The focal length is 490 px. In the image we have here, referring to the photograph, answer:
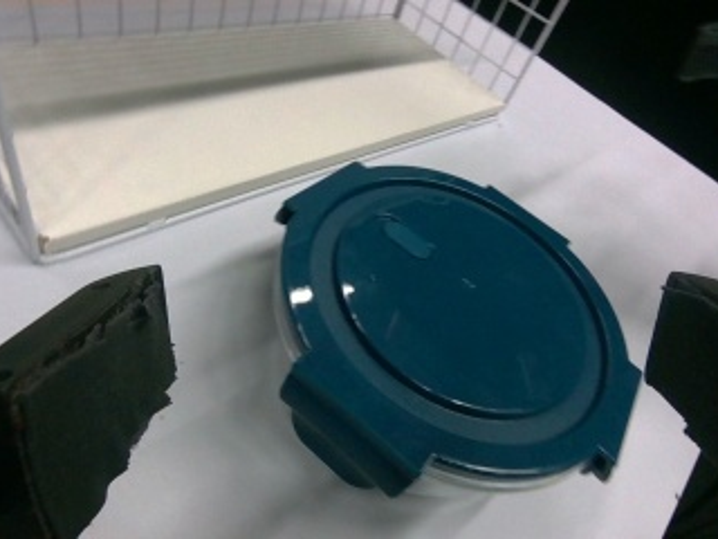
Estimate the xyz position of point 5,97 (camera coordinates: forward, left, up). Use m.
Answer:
(0.258, 0.187, 0.091)

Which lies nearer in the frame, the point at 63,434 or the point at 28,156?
the point at 63,434

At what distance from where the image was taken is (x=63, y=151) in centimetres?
24.7

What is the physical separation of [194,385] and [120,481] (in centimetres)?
4.4

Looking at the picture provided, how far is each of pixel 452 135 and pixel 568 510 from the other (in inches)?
11.55

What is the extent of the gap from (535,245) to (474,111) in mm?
236

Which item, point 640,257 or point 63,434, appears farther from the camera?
point 640,257

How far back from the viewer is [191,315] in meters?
0.226

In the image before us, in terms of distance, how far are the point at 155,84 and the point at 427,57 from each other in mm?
263

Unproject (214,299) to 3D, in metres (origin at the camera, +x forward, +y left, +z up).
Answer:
(0.235, 0.069, -0.015)

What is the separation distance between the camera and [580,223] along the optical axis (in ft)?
1.259

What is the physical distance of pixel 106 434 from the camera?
0.070m

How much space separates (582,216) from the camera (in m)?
0.391

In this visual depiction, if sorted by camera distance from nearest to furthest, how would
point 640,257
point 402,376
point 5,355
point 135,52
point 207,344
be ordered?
point 5,355 < point 402,376 < point 207,344 < point 135,52 < point 640,257

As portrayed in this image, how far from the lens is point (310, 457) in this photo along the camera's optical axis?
200 mm

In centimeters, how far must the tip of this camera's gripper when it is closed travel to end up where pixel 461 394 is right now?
6.2

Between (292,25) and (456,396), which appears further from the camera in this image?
(292,25)

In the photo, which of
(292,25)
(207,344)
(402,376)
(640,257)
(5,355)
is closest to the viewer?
(5,355)

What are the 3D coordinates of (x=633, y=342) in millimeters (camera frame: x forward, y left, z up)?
(310, -177, -47)

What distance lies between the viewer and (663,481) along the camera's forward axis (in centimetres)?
24.5

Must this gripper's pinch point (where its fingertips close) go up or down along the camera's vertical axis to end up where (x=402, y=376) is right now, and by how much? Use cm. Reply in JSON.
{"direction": "down", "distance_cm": 2.7}

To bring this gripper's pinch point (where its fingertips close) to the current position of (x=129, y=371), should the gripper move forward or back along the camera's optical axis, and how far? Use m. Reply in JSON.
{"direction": "back", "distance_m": 0.039}

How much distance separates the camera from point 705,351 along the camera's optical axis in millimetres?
75

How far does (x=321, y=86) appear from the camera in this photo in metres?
0.368

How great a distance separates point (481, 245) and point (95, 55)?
10.59 inches

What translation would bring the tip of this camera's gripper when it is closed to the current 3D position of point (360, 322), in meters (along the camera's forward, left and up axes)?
(0.051, 0.010, -0.010)

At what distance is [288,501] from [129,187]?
0.552 feet
